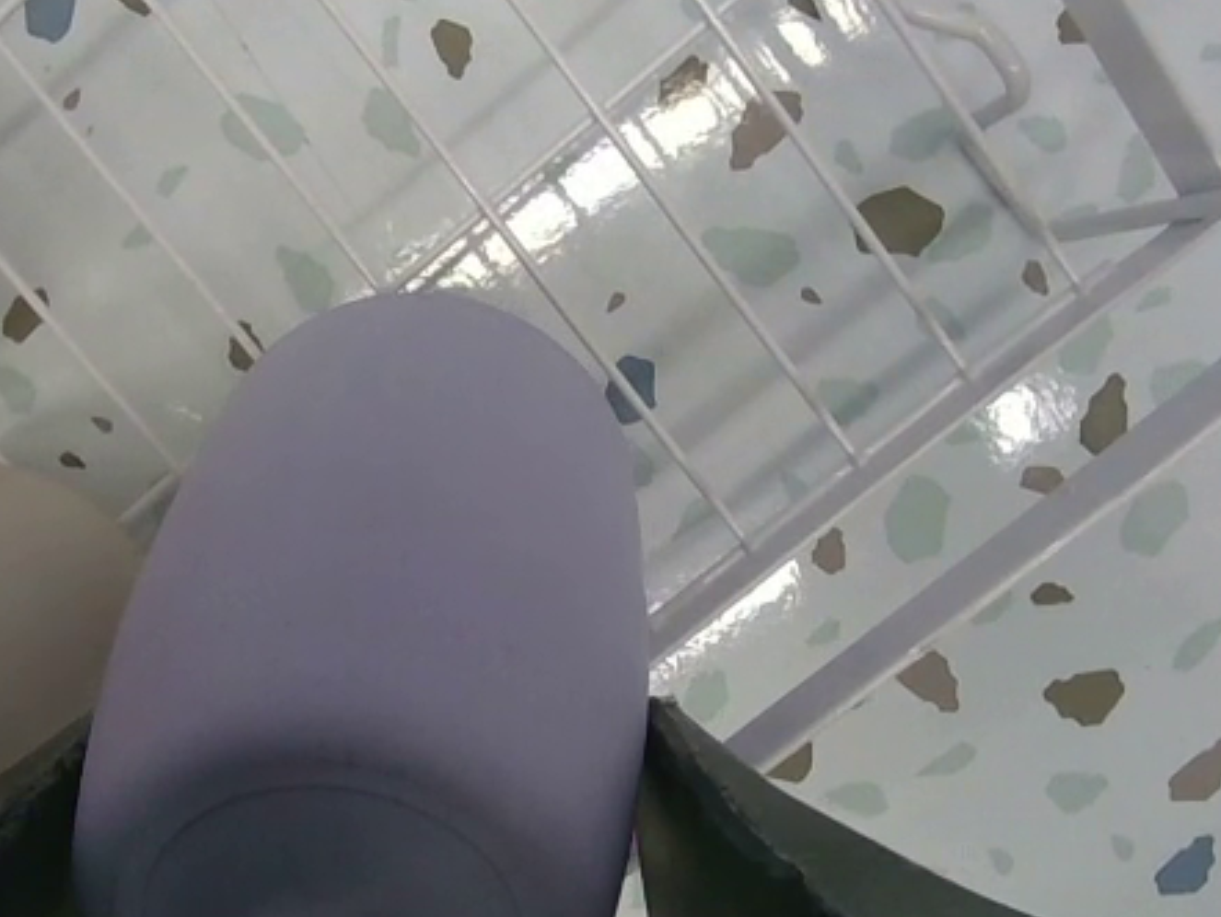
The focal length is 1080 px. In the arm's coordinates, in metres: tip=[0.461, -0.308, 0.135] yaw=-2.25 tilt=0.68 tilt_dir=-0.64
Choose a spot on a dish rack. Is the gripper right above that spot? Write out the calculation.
Dish rack: pixel (774, 153)
Going straight down, the gripper lands at: (391, 719)
Offset right in the image ≈ 0.079 m
Offset up in the image ≈ 0.097 m
Image right, in the arm's axes = (cos(yaw), sin(yaw)) = (cos(-2.25), sin(-2.25)) = (-0.628, -0.778)
Image up, in the arm's axes = (-sin(yaw), cos(yaw)) = (0.778, -0.628)
Move = offset right × image right + offset up × image up = 0.079 × (-0.628, -0.778) + 0.097 × (0.778, -0.628) = (0.026, -0.122) m
New position = tip + move = (0.461, -0.308) + (0.026, -0.122) = (0.487, -0.430) m
Distance to move = √(0.026² + (-0.122)²) = 0.125 m
Lined up (within 0.02 m)? 0.125 ≥ 0.02, so no
